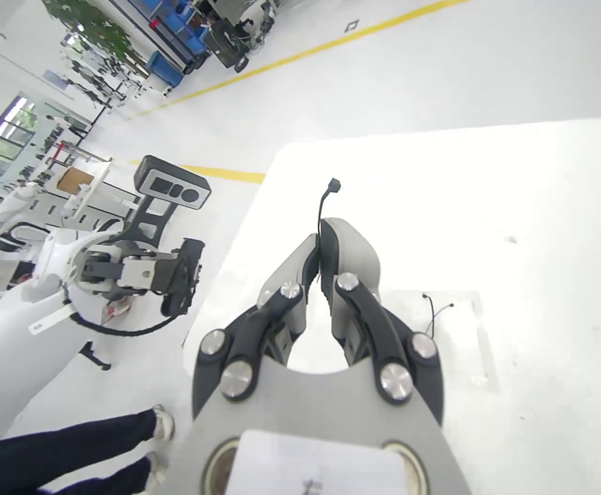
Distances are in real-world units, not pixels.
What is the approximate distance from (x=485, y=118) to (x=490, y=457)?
1.326m

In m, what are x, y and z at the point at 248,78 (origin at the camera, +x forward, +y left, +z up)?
(2.750, 0.922, 2.011)

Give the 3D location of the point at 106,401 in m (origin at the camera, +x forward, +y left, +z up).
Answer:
(1.764, 1.800, -1.441)

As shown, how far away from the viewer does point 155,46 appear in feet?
13.108

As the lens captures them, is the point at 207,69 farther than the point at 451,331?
Yes

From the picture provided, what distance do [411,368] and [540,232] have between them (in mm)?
302

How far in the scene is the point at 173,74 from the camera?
429.6cm

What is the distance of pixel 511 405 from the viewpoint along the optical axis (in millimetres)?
210

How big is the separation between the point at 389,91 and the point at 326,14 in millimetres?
1729

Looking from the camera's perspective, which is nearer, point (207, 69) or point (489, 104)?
point (489, 104)

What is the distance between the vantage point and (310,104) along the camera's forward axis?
1843 millimetres

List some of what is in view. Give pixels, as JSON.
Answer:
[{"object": "black zip tie", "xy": [335, 185]}]

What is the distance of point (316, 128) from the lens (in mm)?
1676

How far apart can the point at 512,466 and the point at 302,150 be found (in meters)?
0.601

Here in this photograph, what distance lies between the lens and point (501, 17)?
121.0 cm

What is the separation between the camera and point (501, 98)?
1.039m

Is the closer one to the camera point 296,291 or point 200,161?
point 296,291

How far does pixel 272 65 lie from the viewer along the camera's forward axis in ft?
8.350
